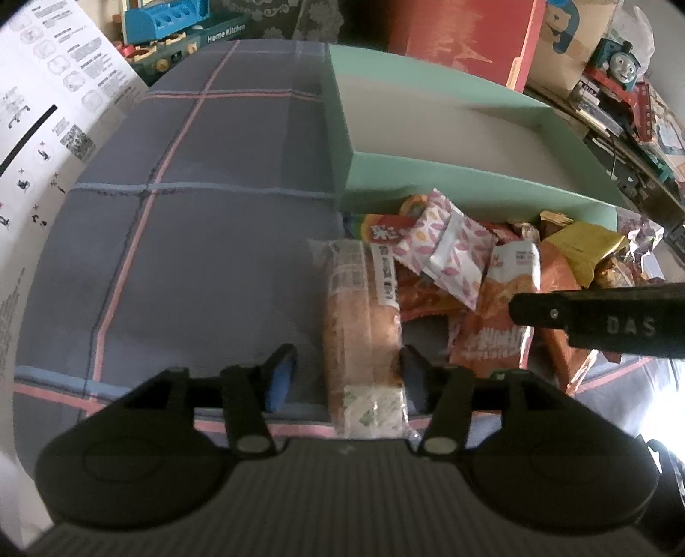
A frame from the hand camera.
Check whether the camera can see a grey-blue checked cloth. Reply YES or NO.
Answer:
YES
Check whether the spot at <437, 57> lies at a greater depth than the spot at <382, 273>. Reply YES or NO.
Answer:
YES
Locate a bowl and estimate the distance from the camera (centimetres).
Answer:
not visible
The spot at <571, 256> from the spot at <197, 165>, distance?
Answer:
33.3 cm
